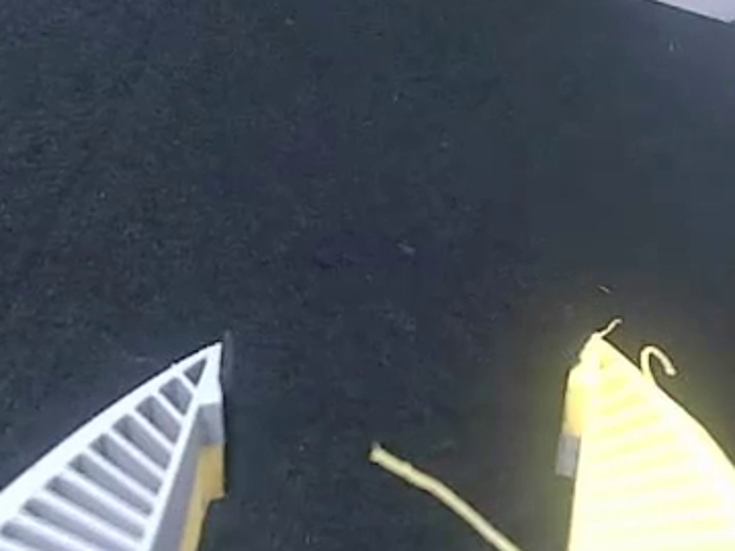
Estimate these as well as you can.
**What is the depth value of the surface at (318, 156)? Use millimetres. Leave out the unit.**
332

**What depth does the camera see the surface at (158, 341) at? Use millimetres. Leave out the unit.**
261

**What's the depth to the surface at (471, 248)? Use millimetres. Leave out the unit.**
318

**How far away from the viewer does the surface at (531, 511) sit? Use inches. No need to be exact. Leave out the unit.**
10

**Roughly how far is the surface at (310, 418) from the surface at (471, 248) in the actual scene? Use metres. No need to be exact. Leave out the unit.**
0.10

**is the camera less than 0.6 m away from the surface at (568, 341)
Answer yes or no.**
Yes

